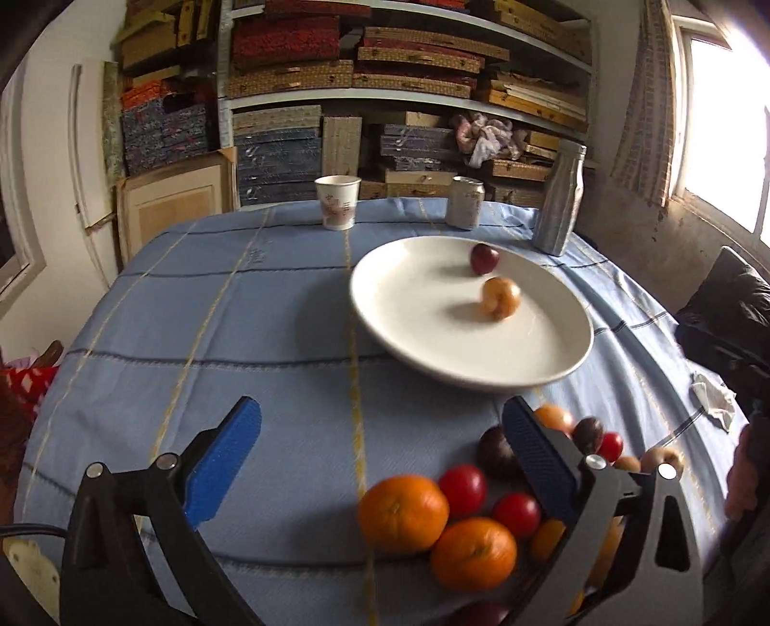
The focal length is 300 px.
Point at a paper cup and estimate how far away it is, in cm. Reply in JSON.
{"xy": [337, 201], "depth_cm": 44.1}
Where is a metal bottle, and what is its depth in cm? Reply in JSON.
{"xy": [560, 198], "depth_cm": 40.3}
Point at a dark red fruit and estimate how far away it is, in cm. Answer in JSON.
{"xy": [484, 259], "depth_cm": 35.1}
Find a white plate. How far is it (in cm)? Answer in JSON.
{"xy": [408, 308], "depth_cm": 29.8}
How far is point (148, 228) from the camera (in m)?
0.986
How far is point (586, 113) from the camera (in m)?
1.056
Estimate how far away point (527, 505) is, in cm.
12.8
